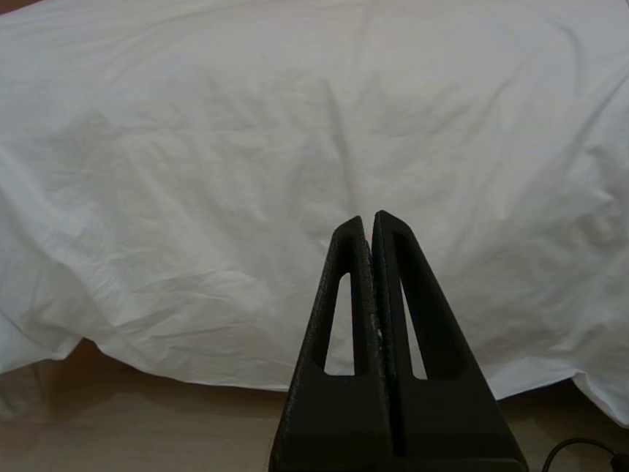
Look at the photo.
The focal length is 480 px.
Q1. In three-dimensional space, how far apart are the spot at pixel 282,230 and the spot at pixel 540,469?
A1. I get 54.2 cm.

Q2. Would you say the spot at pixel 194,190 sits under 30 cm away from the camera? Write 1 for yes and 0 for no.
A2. 0

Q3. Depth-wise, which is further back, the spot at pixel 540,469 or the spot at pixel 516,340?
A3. That would be the spot at pixel 540,469.

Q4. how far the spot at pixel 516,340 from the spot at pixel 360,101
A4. Roughly 32.5 cm in a straight line.

